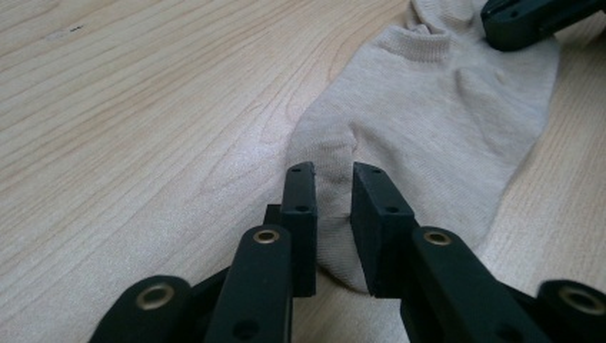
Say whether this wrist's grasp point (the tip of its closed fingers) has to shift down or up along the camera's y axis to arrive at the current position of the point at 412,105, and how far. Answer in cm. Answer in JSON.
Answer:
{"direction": "up", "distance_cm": 3.5}

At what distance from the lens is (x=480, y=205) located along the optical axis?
0.333 ft

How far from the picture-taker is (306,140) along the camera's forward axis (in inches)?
4.27

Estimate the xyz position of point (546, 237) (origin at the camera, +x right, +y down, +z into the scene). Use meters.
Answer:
(0.093, 0.025, 0.117)

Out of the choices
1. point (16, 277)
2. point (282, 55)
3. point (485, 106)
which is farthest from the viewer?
point (282, 55)

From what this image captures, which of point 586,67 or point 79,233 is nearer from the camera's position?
point 79,233

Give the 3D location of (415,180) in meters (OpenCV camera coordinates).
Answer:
(0.037, 0.003, 0.103)

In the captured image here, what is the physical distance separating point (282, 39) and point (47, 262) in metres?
0.132

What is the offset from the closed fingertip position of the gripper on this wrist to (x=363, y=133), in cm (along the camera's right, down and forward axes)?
(1.3, -2.2, 0.1)

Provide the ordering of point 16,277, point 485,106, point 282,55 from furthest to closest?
point 282,55 > point 485,106 > point 16,277

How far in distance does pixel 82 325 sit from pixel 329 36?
0.155 metres

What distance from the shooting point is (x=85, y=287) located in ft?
0.317

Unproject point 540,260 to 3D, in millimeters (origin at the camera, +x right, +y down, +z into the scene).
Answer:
(87, 33, 113)

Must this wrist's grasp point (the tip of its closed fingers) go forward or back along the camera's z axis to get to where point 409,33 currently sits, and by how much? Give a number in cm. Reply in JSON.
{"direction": "forward", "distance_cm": 2.6}

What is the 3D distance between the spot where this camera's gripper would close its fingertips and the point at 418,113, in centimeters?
4.8

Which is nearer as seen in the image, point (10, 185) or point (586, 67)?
point (10, 185)

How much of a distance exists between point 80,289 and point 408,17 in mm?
189

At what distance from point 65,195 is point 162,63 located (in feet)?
0.227

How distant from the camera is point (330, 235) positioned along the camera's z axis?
3.76 inches

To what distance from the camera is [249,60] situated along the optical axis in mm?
147

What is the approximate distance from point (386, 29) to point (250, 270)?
135 mm

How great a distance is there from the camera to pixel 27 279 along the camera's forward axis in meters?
0.096

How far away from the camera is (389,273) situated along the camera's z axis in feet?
0.241

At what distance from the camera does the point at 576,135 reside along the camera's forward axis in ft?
0.469

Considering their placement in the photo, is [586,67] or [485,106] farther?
[586,67]

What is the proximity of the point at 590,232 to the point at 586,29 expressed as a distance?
0.134 m

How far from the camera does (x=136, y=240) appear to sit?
10.5 cm
